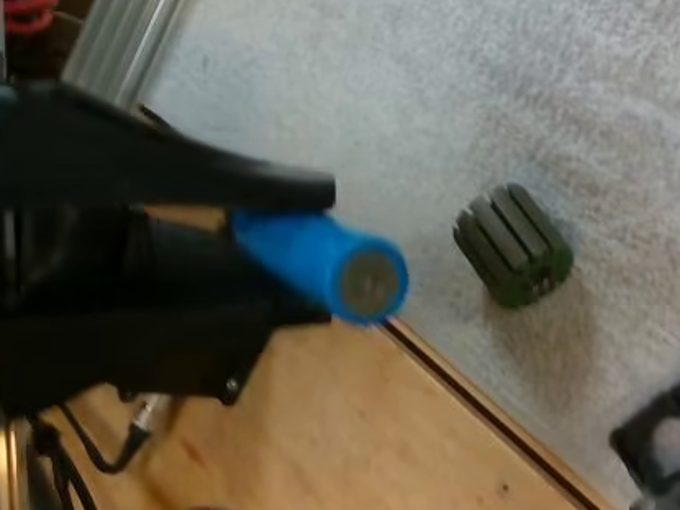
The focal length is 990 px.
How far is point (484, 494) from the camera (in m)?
0.466
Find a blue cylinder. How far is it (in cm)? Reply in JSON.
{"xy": [346, 269], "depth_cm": 19.7}
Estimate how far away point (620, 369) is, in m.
0.429
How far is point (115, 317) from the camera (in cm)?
21.3
